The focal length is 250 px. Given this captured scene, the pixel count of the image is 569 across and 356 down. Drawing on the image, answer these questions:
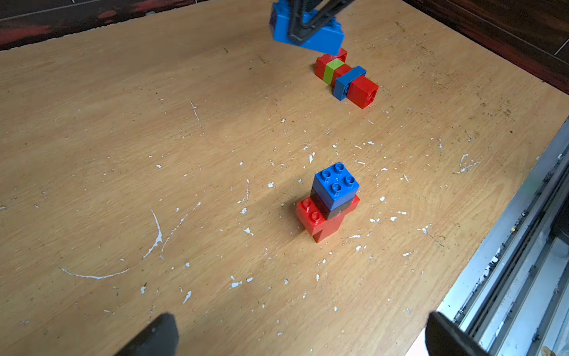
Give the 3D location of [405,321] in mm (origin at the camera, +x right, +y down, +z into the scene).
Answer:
(131, 144, 268)

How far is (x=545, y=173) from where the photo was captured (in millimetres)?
400

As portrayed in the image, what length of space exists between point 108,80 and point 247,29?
28.2cm

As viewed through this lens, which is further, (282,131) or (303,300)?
(282,131)

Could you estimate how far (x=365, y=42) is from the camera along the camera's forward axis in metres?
0.561

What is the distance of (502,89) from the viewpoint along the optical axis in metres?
0.512

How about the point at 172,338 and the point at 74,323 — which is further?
the point at 74,323

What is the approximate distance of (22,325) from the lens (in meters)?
0.241

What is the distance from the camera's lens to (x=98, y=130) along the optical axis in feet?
1.209

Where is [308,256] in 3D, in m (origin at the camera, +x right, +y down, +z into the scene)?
(0.030, 0.085, 0.296)

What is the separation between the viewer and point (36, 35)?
45.9cm

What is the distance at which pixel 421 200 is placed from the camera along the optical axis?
351mm

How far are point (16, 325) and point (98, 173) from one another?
15.9 cm

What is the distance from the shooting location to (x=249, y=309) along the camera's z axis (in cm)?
26.2

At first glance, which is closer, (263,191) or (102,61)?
(263,191)

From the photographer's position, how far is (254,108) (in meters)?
0.417

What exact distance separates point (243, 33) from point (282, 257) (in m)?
0.448

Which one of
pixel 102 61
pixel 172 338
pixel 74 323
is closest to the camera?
pixel 172 338

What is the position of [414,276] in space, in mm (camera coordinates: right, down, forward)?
(154, 108, 294)

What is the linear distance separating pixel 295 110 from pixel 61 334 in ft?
1.231

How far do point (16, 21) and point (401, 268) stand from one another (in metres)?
0.682

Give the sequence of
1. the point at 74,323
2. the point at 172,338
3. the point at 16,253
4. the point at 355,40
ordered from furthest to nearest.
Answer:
the point at 355,40 → the point at 16,253 → the point at 74,323 → the point at 172,338

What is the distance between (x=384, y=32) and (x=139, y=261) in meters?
0.643
